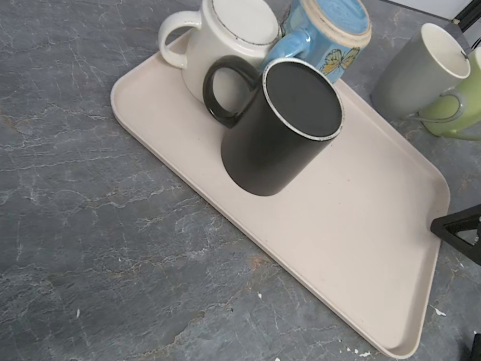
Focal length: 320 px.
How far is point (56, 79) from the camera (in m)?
0.295
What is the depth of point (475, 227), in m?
0.376
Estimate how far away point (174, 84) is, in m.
0.342
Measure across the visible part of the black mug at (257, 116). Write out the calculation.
Actual size ≈ 11.1 cm
Endpoints: (221, 153), (309, 65)
Size in the image = √((309 − 221)² + (153 − 65)²) = 124 px
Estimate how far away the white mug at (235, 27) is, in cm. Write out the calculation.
Actual size ≈ 11.0 cm
Endpoints: (175, 66), (268, 6)
Size in the image = √((268 − 175)² + (66 − 6)²) = 111 px
Depth = focal length × actual size ÷ size in the image = 320 × 11.0 ÷ 111 = 31.7 cm
